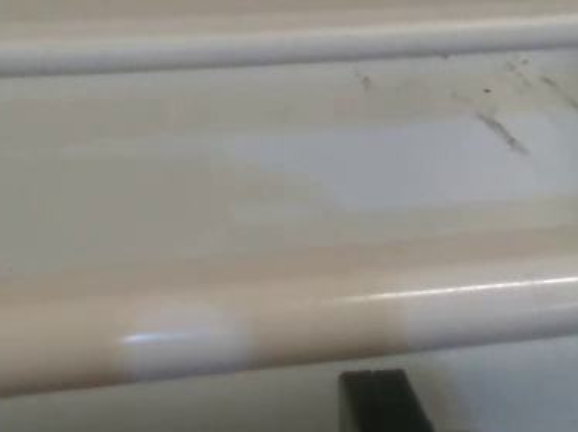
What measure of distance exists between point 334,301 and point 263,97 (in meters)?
0.20

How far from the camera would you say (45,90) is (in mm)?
323

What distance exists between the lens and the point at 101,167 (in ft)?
1.01

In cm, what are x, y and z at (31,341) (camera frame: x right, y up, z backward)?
(-3.7, -1.8, -13.2)

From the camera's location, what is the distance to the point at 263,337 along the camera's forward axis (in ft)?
0.46

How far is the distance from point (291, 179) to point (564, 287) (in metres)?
0.17

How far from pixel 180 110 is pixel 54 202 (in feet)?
0.19

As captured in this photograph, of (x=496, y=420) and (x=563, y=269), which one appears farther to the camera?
(x=496, y=420)

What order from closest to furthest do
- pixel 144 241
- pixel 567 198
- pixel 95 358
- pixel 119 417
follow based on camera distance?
pixel 95 358
pixel 119 417
pixel 144 241
pixel 567 198

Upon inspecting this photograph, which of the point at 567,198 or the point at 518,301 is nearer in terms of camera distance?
the point at 518,301

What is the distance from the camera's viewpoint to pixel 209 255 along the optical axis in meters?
0.29

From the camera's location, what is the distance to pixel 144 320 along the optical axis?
0.14 meters

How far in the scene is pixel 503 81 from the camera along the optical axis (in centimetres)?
35.8

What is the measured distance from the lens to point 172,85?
0.33 metres

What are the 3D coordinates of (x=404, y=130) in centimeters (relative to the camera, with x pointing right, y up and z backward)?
(4.0, 3.0, -33.7)

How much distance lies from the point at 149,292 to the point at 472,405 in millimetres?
165

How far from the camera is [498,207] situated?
0.32 m

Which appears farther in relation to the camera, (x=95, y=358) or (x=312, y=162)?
(x=312, y=162)

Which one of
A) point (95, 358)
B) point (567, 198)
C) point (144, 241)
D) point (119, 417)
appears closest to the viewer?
point (95, 358)

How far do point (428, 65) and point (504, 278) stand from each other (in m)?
0.22

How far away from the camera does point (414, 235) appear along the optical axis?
313 mm

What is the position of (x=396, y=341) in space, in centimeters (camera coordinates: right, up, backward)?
(1.7, -2.0, -14.8)

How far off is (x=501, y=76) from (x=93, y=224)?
0.16 meters
